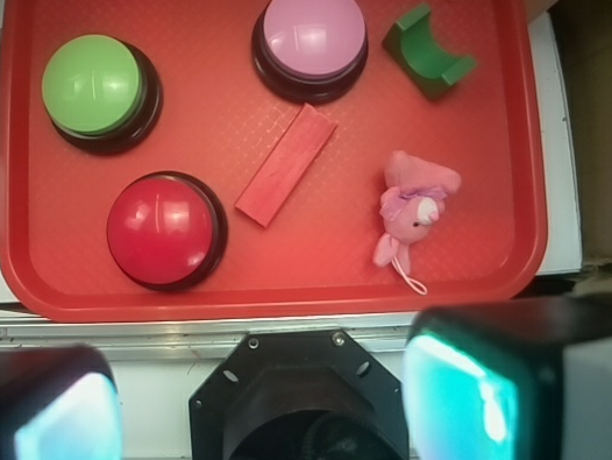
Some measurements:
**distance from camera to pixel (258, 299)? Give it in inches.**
~11 inches

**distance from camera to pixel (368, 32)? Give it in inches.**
~12 inches

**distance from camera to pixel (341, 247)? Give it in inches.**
~12 inches

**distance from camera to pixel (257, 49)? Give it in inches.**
~11 inches

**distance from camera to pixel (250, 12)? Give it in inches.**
~12 inches

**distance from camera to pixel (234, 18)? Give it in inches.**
~12 inches

